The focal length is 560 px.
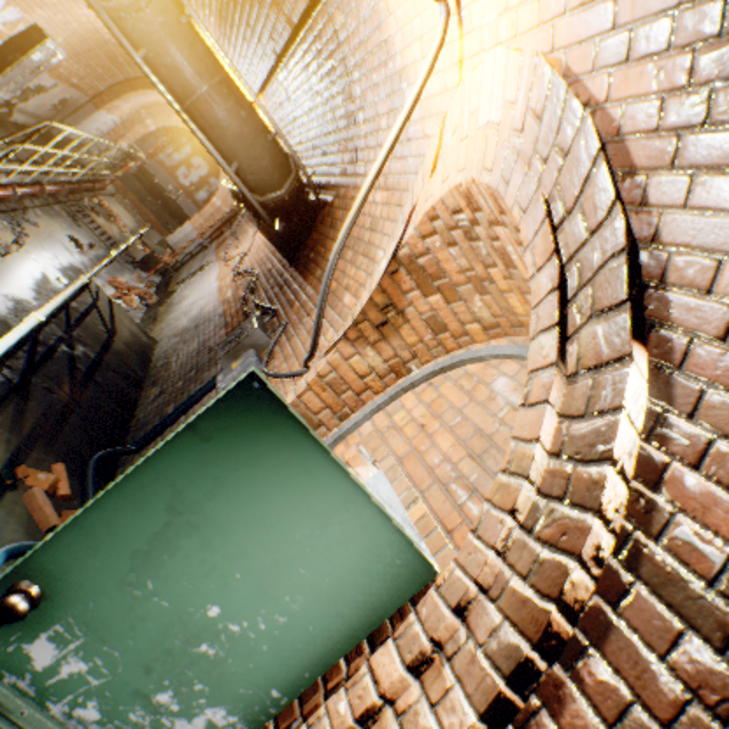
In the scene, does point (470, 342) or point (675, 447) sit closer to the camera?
point (675, 447)

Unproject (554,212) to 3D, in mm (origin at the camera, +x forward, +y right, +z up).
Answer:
(1718, 600, 473)

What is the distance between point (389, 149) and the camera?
262cm

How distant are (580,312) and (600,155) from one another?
0.44m

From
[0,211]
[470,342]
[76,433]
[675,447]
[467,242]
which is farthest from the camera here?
[0,211]

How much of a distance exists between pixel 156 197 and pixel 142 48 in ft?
109

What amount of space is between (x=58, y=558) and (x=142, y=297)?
12.2 metres

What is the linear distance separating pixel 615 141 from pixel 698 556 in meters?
1.14

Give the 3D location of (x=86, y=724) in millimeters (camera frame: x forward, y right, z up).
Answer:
(1943, -920, -1209)

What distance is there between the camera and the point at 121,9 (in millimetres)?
3915

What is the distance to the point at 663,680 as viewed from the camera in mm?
1062

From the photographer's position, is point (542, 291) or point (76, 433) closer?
point (542, 291)

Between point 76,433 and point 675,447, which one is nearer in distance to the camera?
point 675,447

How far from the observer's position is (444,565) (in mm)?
2038

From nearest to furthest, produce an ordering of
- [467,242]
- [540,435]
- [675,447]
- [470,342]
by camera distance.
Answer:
[675,447], [540,435], [467,242], [470,342]

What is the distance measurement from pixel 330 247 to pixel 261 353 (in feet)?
3.66

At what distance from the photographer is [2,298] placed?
865 centimetres

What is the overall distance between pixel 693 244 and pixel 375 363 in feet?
7.18

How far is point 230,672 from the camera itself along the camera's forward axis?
77.9 inches

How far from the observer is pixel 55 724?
1907 mm

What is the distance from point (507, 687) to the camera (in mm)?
1260

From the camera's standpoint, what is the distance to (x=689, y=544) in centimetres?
112

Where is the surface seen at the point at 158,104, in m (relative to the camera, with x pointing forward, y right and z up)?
(20.96, -7.20, 9.22)
